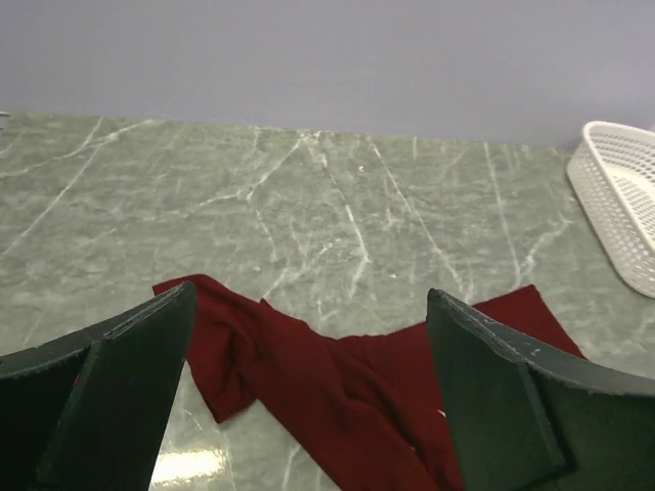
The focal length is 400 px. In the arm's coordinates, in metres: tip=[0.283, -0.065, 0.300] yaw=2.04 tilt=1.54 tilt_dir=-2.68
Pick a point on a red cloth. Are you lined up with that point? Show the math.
Red cloth: pixel (358, 398)
Going straight down, the gripper lands at: (250, 452)
Error right in the picture ~ 0.103 m
Error up in the picture ~ 0.053 m
Picture right, in the arm's axes = (cos(yaw), sin(yaw)) = (cos(2.04), sin(2.04)) = (-0.452, 0.892)
Picture up, in the arm's axes = (-sin(yaw), cos(yaw)) = (-0.892, -0.452)
Move = error right * picture right + error up * picture up = 0.103 * (-0.452, 0.892) + 0.053 * (-0.892, -0.452) = (-0.094, 0.068) m
Target = tip + move = (0.283, -0.065) + (-0.094, 0.068) = (0.189, 0.003) m
Distance to move = sqrt((-0.094)**2 + 0.068**2) = 0.116 m
Lined up (within 0.02 m)? 0.116 >= 0.02, so no
